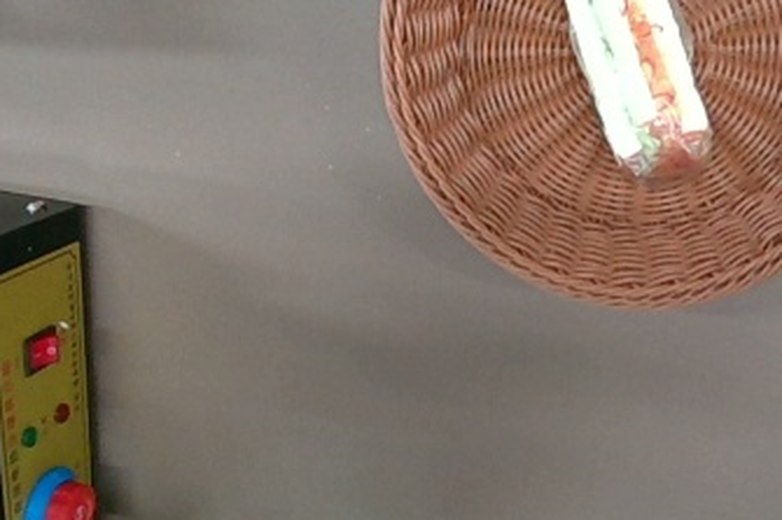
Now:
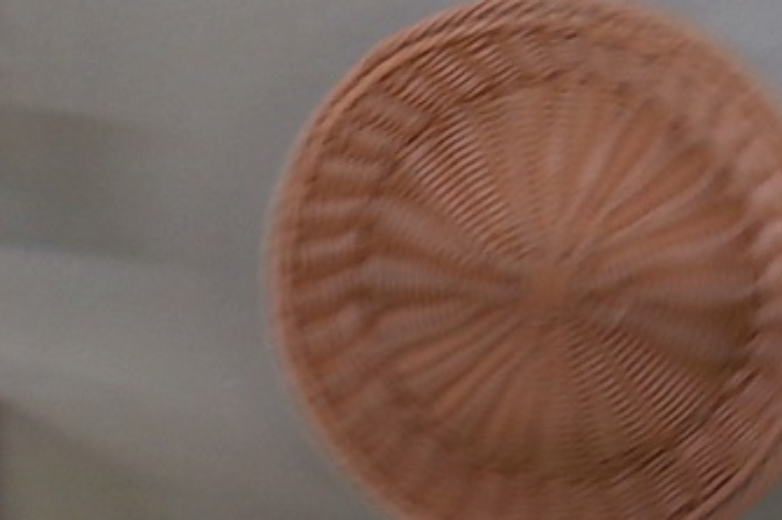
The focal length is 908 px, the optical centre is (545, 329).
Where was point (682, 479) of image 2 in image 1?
[770, 215]
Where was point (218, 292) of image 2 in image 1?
[313, 80]
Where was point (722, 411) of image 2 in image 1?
out of view
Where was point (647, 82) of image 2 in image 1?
out of view
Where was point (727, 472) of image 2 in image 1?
out of view
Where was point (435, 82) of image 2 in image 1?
out of view
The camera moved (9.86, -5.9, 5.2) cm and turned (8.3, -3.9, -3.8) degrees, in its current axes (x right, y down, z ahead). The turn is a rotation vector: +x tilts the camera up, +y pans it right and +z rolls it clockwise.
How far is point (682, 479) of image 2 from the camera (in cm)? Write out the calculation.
Same point in image 1: (770, 215)
Lens distortion: small
Without the rotation = (770, 215) rotated by (-8.3, 3.9, 3.8) degrees = (838, 364)
Shift in x = 838 − 682 = 156 px
Pixels from centre = 838 − 545 = 293 px
Depth = (focal length × move right − pixels from centre × move ahead) / shift = (908 × 9.86 − 293 × 5.2) / 156 = (8952.88 − 1523.6) / 156 = 7429.28 / 156 = 47.6 cm
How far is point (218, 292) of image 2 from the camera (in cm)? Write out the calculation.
Same point in image 1: (313, 80)
Lens distortion: small
Without the rotation = (313, 80) rotated by (-8.3, 3.9, 3.8) degrees = (396, 207)
Shift in x = 396 − 218 = 178 px
Pixels from centre = 396 − 545 = -149 px
Depth = (focal length × move right − pixels from centre × move ahead) / shift = (908 × 9.86 − (-149) × 5.2) / 178 = (8952.88 − (-774.8)) / 178 = 9727.68 / 178 = 54.6 cm
